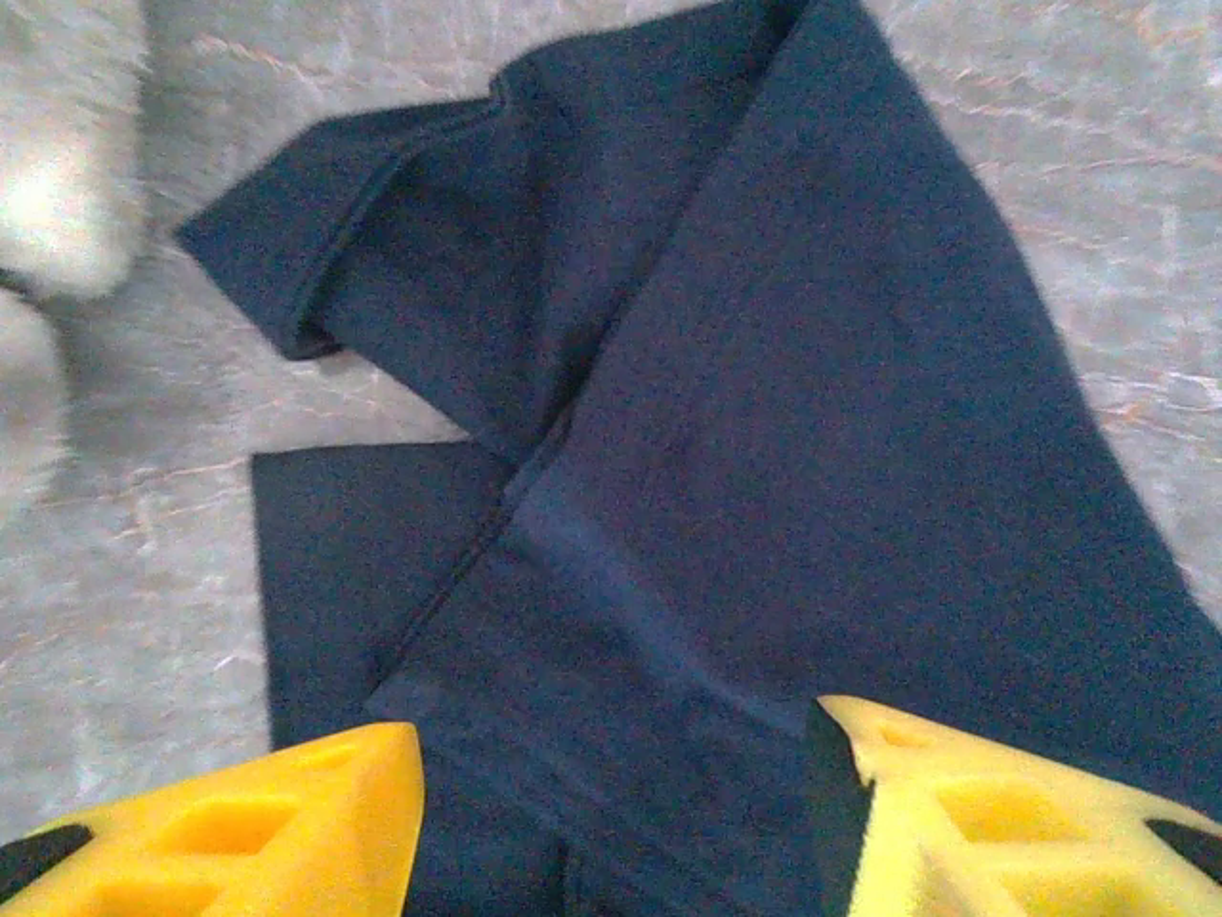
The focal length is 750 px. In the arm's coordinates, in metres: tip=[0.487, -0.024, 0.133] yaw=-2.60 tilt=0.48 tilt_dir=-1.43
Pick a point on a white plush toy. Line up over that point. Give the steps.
White plush toy: at (60, 153)
Where the gripper would land: (533, 581)
Error right in the image ≈ -0.102 m
Error up in the image ≈ 0.102 m
Image right, in the arm's axes = (cos(yaw), sin(yaw)) = (cos(-2.60), sin(-2.60)) = (-0.857, -0.516)
Image up, in the arm's axes = (-sin(yaw), cos(yaw)) = (0.516, -0.857)
Move = error right × image right + error up × image up = -0.102 × (-0.857, -0.516) + 0.102 × (0.516, -0.857) = (0.140, -0.035) m
New position = tip + move = (0.487, -0.024) + (0.140, -0.035) = (0.627, -0.059) m
Length of the move = √(0.140² + (-0.035)²) = 0.144 m
Lined up before moving (within 0.02 m)? 0.144 ≥ 0.02, so no
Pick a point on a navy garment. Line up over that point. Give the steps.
Navy garment: at (764, 421)
Where the gripper would land: (533, 581)
Error right in the image ≈ 0.064 m
Error up in the image ≈ 0.043 m
Image right, in the arm's axes = (cos(yaw), sin(yaw)) = (cos(-2.60), sin(-2.60)) = (-0.857, -0.516)
Image up, in the arm's axes = (-sin(yaw), cos(yaw)) = (0.516, -0.857)
Move = error right × image right + error up × image up = 0.064 × (-0.857, -0.516) + 0.043 × (0.516, -0.857) = (-0.033, -0.070) m
New position = tip + move = (0.487, -0.024) + (-0.033, -0.070) = (0.454, -0.094) m
Length of the move = √((-0.033)² + (-0.070)²) = 0.077 m
Lined up before moving (within 0.02 m)? 0.077 ≥ 0.02, so no
